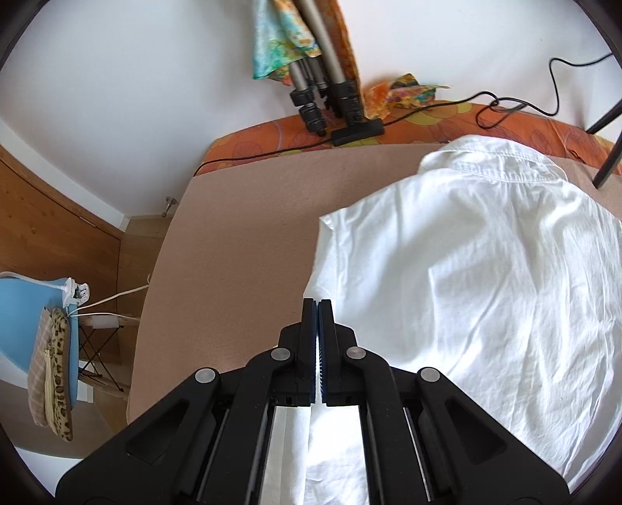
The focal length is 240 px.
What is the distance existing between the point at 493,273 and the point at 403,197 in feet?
0.373

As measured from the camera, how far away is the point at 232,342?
253mm

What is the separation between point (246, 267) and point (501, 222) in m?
0.294

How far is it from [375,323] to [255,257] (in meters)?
0.166

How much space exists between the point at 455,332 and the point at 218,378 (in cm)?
18.0

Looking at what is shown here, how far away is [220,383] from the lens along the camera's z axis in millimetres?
64

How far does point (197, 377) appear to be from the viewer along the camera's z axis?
0.063m

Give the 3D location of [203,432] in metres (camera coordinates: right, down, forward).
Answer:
(-0.029, 0.049, 0.046)

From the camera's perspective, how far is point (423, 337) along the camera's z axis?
0.168 metres

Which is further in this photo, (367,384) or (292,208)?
(292,208)

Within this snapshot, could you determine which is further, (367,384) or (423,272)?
(423,272)

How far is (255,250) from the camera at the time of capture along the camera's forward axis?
0.955 ft

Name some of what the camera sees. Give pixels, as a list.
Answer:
- black cable [505,104]
- tripod [322,93]
- blue chair [27,310]
- orange cover [427,128]

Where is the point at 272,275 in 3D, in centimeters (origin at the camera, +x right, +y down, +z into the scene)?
(-4.4, 2.7, 26.7)

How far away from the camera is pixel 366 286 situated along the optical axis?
0.198 meters

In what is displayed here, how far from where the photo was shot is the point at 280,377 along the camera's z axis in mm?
69

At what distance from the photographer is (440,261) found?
0.188 metres

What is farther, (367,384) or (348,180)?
(348,180)
